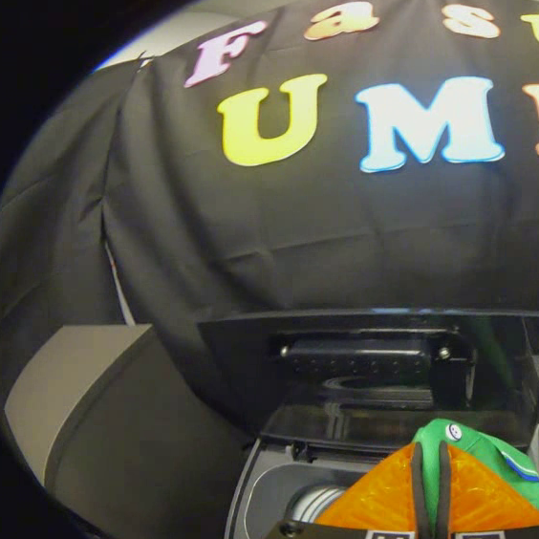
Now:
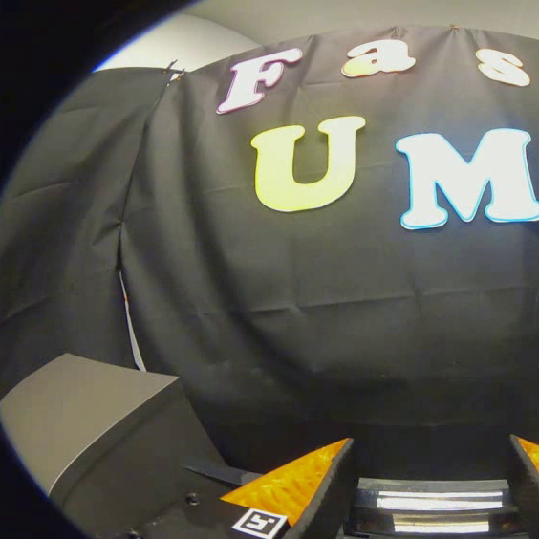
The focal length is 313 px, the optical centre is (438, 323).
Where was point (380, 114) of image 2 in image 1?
[342, 70]
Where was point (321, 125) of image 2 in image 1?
[283, 85]
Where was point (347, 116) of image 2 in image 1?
[309, 74]
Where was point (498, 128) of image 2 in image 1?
[459, 76]
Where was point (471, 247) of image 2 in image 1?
[429, 186]
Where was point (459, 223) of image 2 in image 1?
[416, 164]
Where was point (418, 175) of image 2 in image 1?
[376, 122]
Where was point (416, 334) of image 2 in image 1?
[377, 270]
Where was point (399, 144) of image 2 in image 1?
[359, 96]
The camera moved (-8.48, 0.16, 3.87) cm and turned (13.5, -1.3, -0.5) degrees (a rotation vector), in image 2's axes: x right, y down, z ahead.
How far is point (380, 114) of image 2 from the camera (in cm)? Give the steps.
Match in image 1: (342, 70)
Lens distortion: too large to triangulate
Estimated depth ≈ 67.4 cm
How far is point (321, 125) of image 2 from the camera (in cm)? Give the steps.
Match in image 1: (283, 85)
Lens distortion: too large to triangulate
Estimated depth ≈ 66.8 cm
